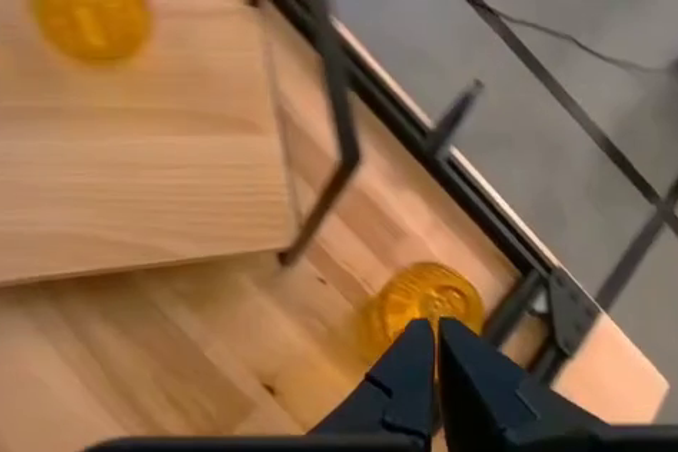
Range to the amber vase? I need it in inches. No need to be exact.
11
